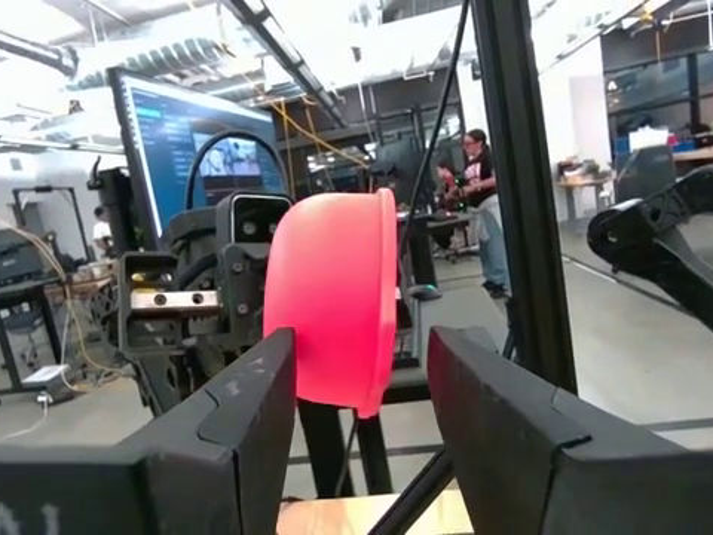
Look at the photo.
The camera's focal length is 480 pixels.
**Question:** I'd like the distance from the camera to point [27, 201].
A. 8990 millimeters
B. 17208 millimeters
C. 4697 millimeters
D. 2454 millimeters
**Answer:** C.

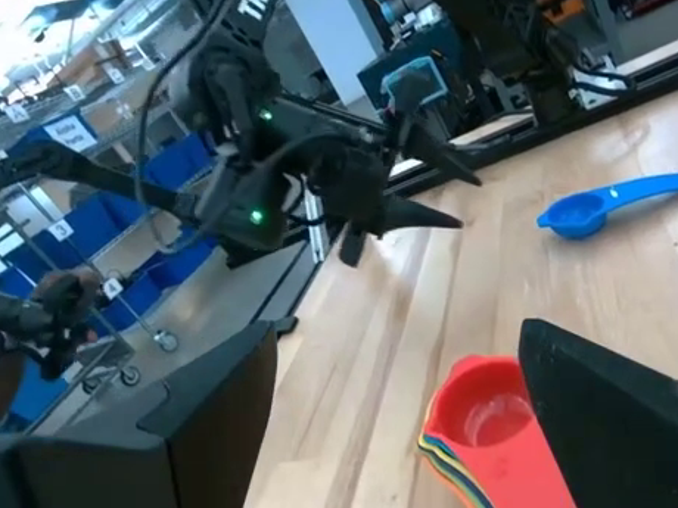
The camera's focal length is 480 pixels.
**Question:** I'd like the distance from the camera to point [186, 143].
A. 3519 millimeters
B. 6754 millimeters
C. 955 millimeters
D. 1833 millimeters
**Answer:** A.

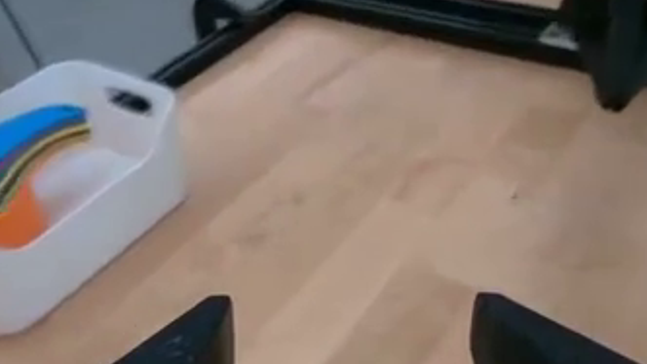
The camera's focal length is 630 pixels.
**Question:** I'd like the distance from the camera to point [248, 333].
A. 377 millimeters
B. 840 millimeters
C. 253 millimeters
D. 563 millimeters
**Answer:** A.

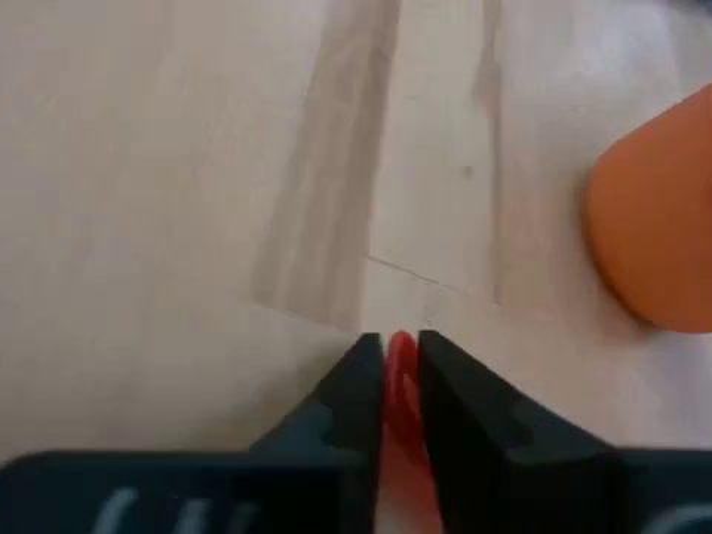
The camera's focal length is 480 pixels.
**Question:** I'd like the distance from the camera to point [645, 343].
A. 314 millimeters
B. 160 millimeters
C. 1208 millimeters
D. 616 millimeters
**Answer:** B.

